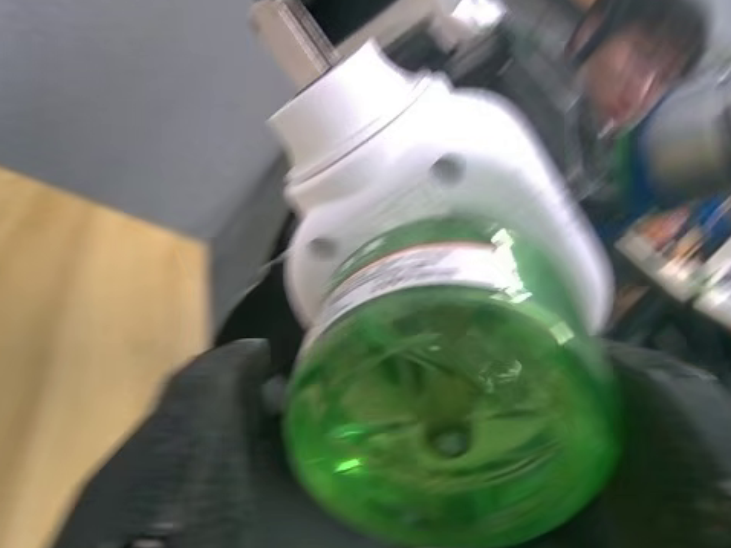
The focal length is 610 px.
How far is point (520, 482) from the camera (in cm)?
8.3
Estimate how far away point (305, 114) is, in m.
0.106
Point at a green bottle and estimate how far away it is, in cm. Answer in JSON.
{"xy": [451, 406], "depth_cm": 8.3}
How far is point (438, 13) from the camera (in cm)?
18.2
